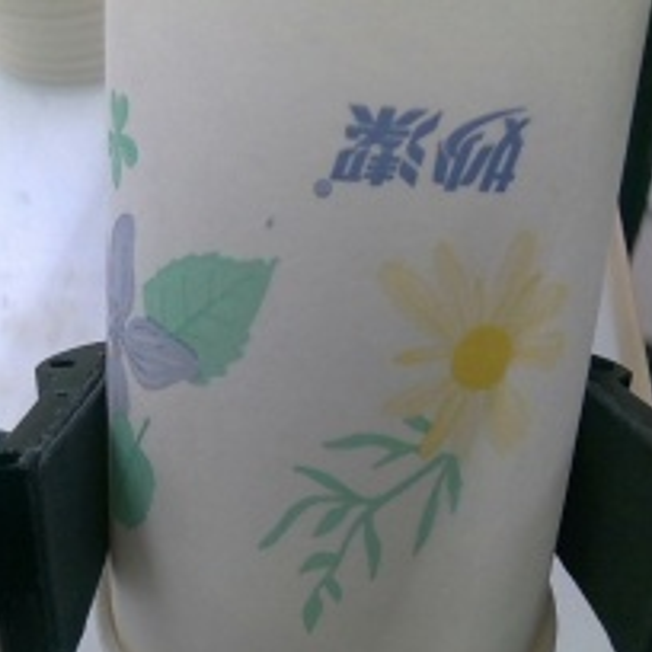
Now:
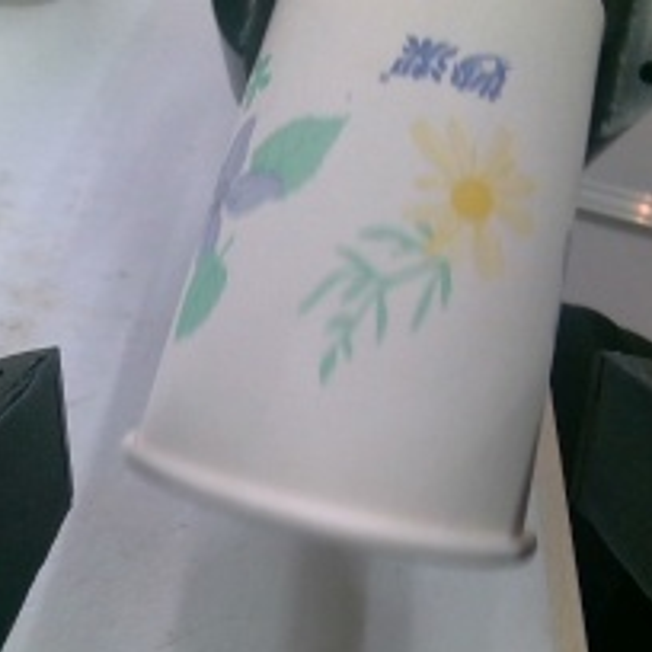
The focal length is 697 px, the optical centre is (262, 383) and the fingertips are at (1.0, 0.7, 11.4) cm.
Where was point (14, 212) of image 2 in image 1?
[78, 313]
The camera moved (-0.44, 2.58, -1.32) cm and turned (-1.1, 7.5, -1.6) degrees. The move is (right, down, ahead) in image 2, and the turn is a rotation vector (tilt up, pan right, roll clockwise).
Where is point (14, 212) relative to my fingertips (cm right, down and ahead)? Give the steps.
Match in image 1: (78, 313)
Lens distortion: small
With the camera's turn undone = (78, 313) rotated by (1.1, -7.5, 1.6) degrees = (-22, 289)
Disparity in y = 289 - 212 = 77 px
Pixels from centre = 289 - 383 = -94 px
Depth = (focal length · move down - pixels from centre · move ahead) / disparity = (697 · 2.58 - (-94) · (-1.32)) / 77 = (1798.26 - 124.08) / 77 = 1674.18 / 77 = 21.7 cm
Right of the camera = (x - centre x) · depth / focal length = (14 - 262) · 21.7 / 697 = -7.7 cm
Down from the camera = (y - centre y) · depth / focal length = (212 - 383) · 21.7 / 697 = -5.3 cm
Offset = (right, down, depth) - fingertips = (-7.7, -5.3, 21.7) - (1.0, 0.7, 11.4) = (-8.7, -6.0, 10.3) cm
Would the fingertips close on that exact spot? no
